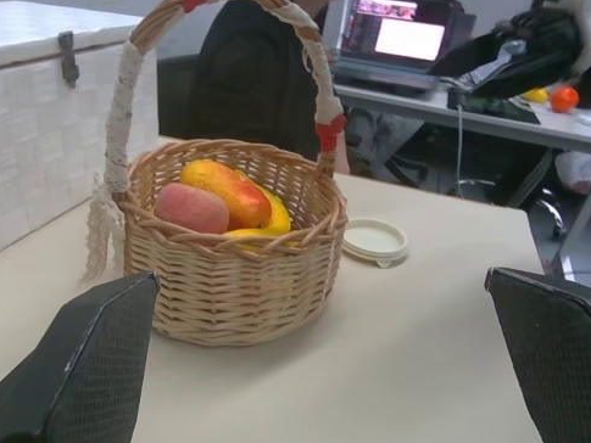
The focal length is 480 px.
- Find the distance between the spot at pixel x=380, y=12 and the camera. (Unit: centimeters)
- 135.9 cm
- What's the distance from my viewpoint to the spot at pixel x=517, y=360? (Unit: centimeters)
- 9.3 cm
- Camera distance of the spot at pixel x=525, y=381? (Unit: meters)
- 0.090 m
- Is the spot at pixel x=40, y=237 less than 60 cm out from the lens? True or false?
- True
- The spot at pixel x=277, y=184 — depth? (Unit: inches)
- 19.2 in
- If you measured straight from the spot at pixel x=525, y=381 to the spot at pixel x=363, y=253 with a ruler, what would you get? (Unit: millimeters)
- 440 mm
